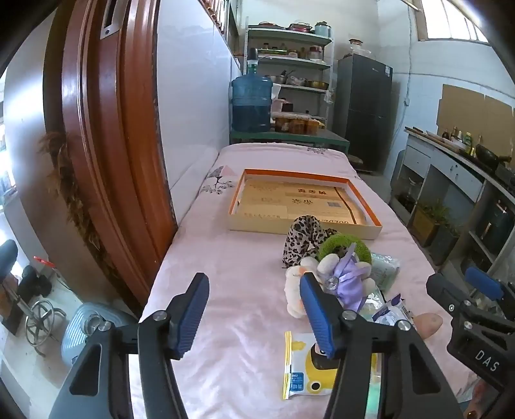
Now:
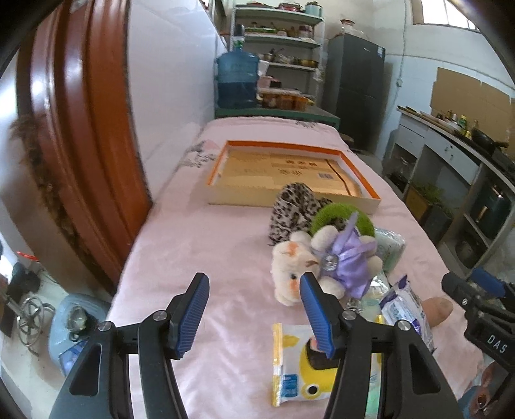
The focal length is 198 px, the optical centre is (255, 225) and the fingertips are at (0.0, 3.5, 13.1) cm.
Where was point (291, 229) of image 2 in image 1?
[302, 255]
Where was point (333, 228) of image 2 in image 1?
[335, 256]
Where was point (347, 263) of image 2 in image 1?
[346, 284]
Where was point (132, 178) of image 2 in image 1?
[161, 204]
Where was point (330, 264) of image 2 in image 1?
[332, 285]
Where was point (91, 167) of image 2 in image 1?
[126, 193]
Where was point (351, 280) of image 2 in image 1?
[349, 298]
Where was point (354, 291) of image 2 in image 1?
[351, 307]
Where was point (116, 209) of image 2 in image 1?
[147, 232]
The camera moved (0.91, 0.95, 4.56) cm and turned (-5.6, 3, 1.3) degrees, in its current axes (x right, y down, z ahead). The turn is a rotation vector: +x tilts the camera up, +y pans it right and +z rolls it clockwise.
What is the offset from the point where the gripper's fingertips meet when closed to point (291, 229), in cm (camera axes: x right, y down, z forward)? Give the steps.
Same point in image 1: (302, 255)
Lens distortion: small
With the camera's turn undone = (302, 255) rotated by (5.6, -3, -1.3) degrees = (291, 234)
Parallax in y = 234 - 229 = 5 px, too small to triangulate
Depth by eye ≈ 24.2 cm
Right of the camera = (x - centre x) · depth / focal length = (291 - 255) · 24.2 / 198 = 4.4 cm
Down from the camera = (y - centre y) · depth / focal length = (229 - 225) · 24.2 / 198 = 0.5 cm
From the fingertips = (right, down, depth) - fingertips = (4.4, 0.5, 24.2) - (0.0, 3.5, 13.1) = (4.4, -3.0, 11.1) cm
Between the fingers? no
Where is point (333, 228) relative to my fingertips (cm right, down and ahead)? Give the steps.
Same point in image 1: (335, 256)
Lens distortion: too large to triangulate
Depth by eye ≈ 17.3 cm
Right of the camera ≈ 7.2 cm
Down from the camera ≈ 0.3 cm
From the fingertips = (right, down, depth) - fingertips = (7.2, 0.3, 17.3) - (0.0, 3.5, 13.1) = (7.2, -3.2, 4.2) cm
Between the fingers? no
